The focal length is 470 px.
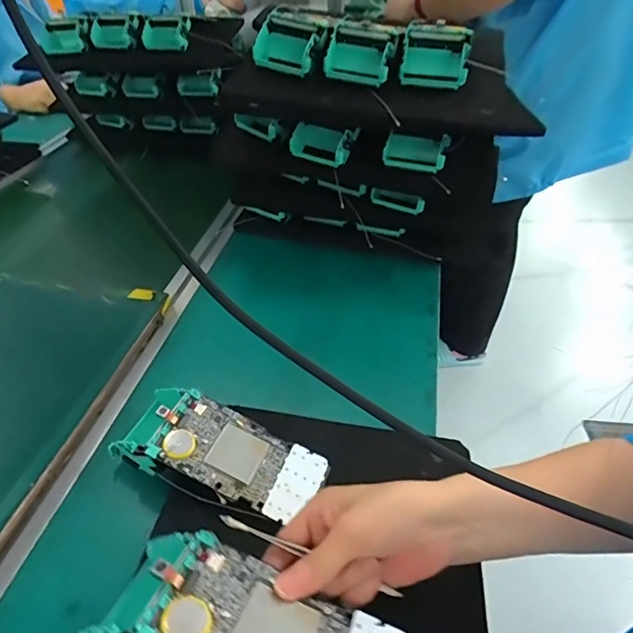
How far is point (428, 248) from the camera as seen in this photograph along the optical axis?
640 millimetres

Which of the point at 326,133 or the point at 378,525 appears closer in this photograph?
the point at 378,525

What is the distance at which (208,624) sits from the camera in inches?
9.54

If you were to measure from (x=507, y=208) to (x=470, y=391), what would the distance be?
0.690 m

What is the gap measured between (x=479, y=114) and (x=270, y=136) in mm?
247

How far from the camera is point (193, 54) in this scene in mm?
821

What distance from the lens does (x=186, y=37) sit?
2.618ft

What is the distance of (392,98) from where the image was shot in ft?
1.678

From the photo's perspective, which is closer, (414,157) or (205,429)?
(205,429)

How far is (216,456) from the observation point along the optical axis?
1.240 ft

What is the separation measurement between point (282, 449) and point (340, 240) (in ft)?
1.200

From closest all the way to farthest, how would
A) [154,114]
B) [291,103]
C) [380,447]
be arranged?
[380,447]
[291,103]
[154,114]

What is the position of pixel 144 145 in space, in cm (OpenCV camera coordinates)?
(-35.8, -35.6, 98.0)

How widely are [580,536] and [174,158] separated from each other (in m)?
0.951

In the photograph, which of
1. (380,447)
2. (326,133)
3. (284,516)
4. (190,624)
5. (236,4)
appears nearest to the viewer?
(190,624)

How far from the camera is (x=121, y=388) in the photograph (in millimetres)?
481

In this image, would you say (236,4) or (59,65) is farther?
(236,4)

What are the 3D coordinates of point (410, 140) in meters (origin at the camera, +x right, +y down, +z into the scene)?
(0.110, -0.207, 0.554)

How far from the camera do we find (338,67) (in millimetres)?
540

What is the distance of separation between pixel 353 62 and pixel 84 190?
72.7cm

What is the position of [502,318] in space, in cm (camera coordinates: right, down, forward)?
(60.6, 0.8, 153.4)

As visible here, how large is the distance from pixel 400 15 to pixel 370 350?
80.1 centimetres

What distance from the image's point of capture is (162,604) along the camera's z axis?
0.246 metres
